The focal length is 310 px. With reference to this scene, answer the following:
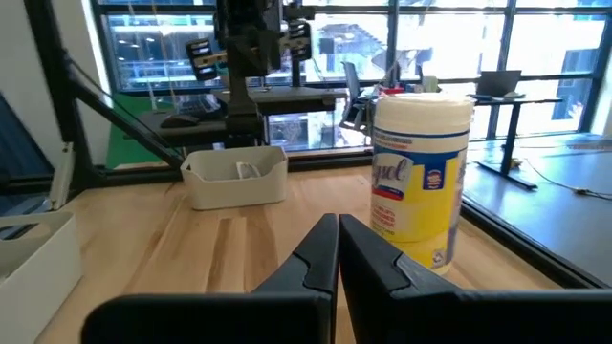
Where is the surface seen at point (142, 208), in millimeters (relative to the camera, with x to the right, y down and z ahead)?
(-324, 70, 586)

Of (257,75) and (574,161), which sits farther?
(574,161)

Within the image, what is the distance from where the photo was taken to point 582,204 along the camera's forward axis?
2.52 meters

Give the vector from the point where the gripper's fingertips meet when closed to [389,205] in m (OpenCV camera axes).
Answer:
(0.079, 0.020, 0.246)

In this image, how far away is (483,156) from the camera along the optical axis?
361.7 cm

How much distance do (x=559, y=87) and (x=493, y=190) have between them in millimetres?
2277

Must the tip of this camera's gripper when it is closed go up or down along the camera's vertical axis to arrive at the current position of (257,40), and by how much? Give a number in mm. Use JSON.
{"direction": "up", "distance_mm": 203}

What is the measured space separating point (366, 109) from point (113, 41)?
2707mm

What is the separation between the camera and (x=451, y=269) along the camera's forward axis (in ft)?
1.28

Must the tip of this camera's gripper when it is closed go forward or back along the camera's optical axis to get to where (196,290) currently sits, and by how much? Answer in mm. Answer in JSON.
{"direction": "forward", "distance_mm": 256}

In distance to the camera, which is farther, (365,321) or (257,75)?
(257,75)

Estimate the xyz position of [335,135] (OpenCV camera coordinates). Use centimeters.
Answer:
(26.8, -42.4, 356.5)

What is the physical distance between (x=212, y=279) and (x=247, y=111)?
423 mm

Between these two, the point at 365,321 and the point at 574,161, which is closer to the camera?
the point at 365,321

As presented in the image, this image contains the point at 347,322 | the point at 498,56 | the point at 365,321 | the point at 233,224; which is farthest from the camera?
the point at 498,56

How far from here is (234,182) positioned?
21.99 inches

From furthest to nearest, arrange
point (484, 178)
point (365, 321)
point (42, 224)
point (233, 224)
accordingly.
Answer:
point (484, 178) > point (233, 224) > point (42, 224) > point (365, 321)

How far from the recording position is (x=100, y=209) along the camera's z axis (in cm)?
58.5

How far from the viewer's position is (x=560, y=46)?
382.3 cm

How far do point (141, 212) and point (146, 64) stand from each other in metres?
3.34

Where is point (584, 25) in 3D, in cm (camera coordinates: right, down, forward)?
(337.7, -181.9, 379.9)

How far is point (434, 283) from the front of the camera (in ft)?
0.20

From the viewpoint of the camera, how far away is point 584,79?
4018 mm

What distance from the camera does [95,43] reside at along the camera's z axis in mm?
2944

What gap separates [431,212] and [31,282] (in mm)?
405

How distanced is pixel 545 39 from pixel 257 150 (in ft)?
15.01

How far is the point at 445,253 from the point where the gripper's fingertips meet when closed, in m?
0.30
